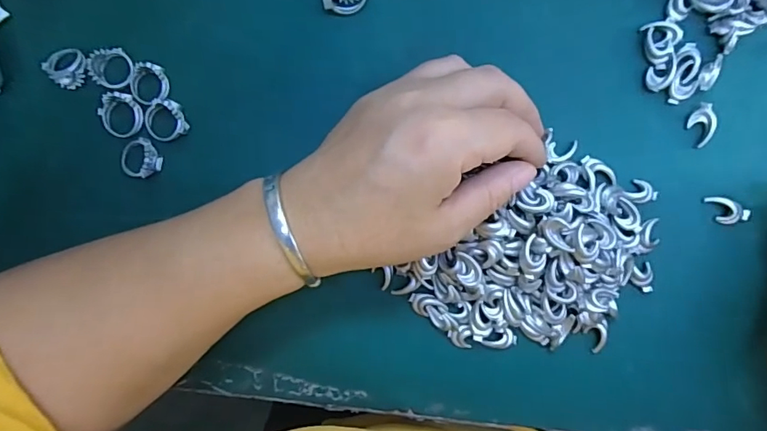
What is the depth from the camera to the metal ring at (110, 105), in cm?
26.5
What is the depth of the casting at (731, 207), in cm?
24.6
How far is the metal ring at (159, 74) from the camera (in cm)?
26.4
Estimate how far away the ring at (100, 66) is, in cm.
26.6
